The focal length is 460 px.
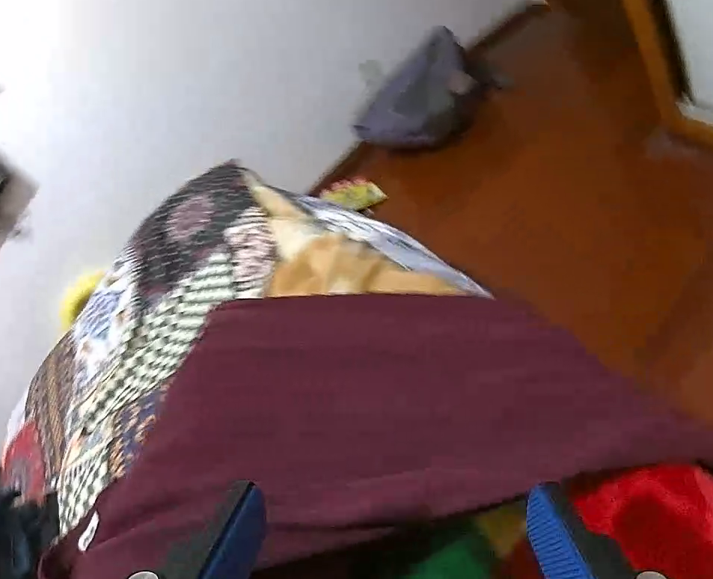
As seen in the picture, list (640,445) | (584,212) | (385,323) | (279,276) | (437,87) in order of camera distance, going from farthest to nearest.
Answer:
(437,87), (584,212), (279,276), (385,323), (640,445)

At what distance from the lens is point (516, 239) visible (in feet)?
3.33

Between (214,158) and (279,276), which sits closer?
(279,276)

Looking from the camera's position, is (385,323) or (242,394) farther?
(385,323)

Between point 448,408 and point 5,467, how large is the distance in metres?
0.92

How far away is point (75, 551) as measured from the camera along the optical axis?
1.315 ft

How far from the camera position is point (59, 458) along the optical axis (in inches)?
24.59

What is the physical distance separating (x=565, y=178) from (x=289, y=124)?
0.94 m

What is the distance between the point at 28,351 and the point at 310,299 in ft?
5.32

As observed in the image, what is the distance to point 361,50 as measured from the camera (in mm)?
1518

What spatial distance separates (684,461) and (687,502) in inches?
0.85

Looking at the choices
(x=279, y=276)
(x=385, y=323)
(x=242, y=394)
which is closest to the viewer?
(x=242, y=394)

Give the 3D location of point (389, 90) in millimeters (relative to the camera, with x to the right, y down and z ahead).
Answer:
(94, -649, 1397)

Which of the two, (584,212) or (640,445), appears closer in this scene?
(640,445)

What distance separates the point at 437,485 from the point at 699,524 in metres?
0.10

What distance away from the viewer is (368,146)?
1660mm

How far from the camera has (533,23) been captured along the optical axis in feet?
5.38

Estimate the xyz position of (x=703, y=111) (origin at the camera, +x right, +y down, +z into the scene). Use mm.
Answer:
(744, -446, 759)

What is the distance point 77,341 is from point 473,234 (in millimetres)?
908

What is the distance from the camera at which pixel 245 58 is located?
1366mm

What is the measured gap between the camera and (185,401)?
0.693 ft

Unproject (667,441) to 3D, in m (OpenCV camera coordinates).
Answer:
(0.126, 0.056, 0.147)

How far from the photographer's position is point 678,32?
2.161ft
